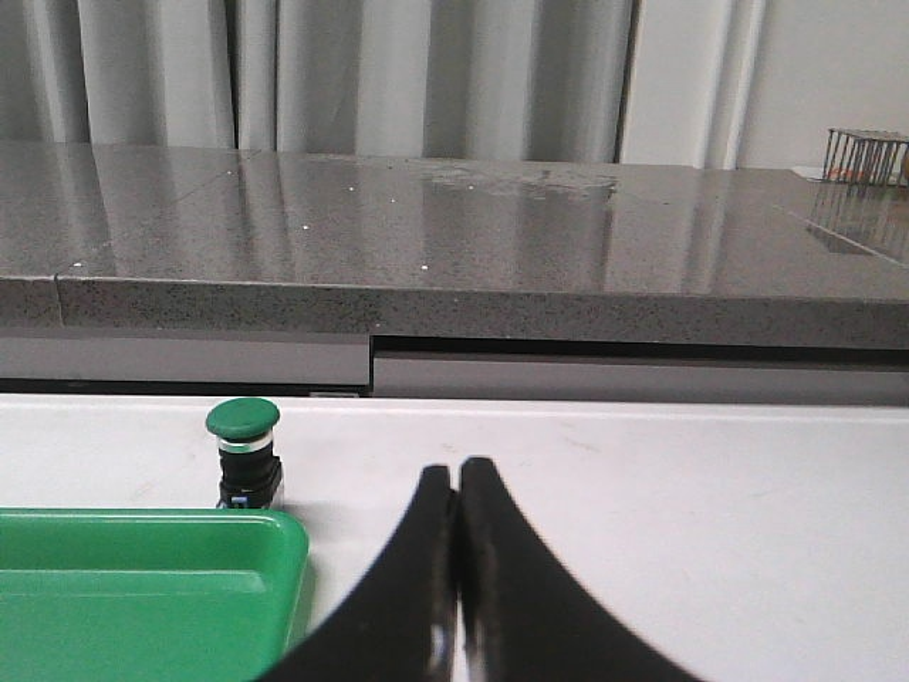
(1) To drag the green tray at pixel x=172, y=596 toward the centre of the photo, which way should it be pulled, right or left?
Solution: right
(2) Say someone nudges the green tray at pixel x=172, y=596 straight away from the middle of the picture. Would it slide left or right?
Solution: left
